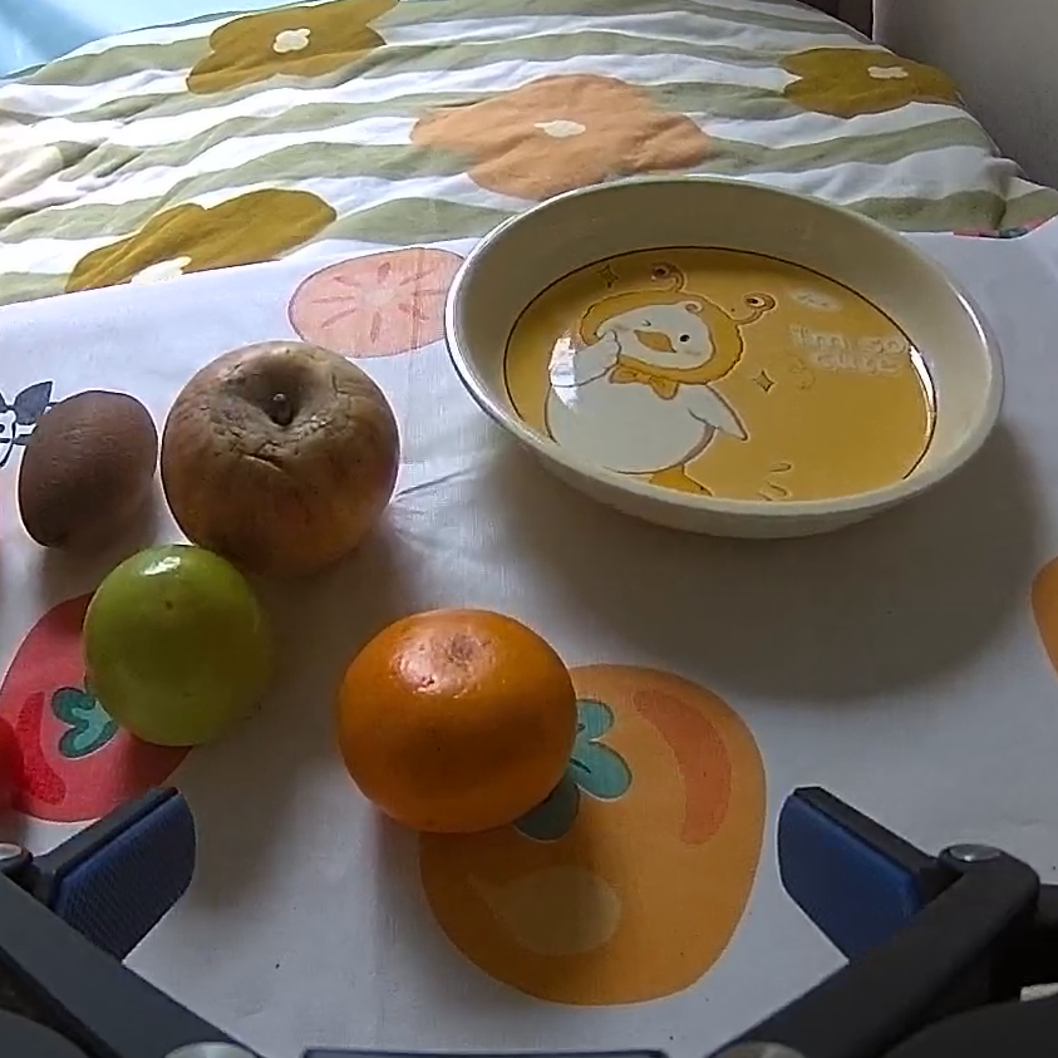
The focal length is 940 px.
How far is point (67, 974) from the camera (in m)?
0.07
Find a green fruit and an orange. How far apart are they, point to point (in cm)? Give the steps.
Green fruit: at (178, 638), depth: about 22.8 cm
Orange: at (457, 700), depth: about 20.8 cm
Gap across the image: about 7.2 cm
Depth gap = 22.8 - 20.8 = 2.0 cm
Distance = sqrt(gap across the image^2 + depth gap^2) = sqrt(7.2^2 + 2.0^2) = 7.5 cm
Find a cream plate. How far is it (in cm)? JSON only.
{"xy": [722, 355], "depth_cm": 33.4}
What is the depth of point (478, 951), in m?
0.21
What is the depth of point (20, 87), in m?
1.06
